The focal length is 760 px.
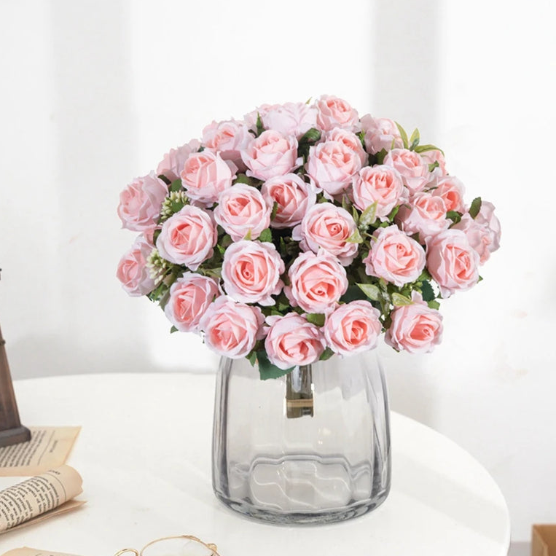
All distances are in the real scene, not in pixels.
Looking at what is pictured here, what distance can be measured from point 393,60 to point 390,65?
11 millimetres

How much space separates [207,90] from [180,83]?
0.18 feet

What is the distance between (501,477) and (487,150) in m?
0.69

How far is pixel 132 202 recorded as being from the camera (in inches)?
32.7

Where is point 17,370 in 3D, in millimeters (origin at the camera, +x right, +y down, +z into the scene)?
(-563, 200, 1640)

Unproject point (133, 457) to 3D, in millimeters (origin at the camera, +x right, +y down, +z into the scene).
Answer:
(-204, 254, 1074)

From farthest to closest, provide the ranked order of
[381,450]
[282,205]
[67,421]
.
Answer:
[67,421], [381,450], [282,205]

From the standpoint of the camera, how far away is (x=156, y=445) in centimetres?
111

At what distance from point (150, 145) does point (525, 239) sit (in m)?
0.76

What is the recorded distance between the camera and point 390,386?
157 cm

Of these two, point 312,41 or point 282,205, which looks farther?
point 312,41

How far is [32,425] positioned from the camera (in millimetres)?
1215

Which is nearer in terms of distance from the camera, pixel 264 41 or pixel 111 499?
pixel 111 499

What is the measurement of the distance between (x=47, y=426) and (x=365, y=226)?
705 millimetres

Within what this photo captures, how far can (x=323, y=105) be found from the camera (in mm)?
835

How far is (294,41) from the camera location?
1.45m

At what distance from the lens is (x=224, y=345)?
75 cm

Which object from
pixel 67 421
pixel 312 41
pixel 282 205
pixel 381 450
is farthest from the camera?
pixel 312 41

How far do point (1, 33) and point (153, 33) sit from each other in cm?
30

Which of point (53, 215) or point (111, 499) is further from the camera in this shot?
point (53, 215)

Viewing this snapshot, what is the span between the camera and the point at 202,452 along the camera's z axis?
3.55 feet

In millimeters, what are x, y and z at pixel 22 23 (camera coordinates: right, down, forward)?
(-493, -491, 1464)

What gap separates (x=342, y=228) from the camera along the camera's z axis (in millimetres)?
727
